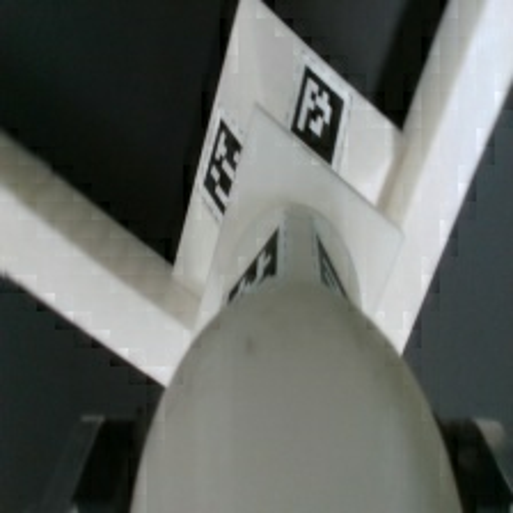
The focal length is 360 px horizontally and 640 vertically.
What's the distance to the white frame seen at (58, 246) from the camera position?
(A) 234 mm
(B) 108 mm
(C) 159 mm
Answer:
(C) 159 mm
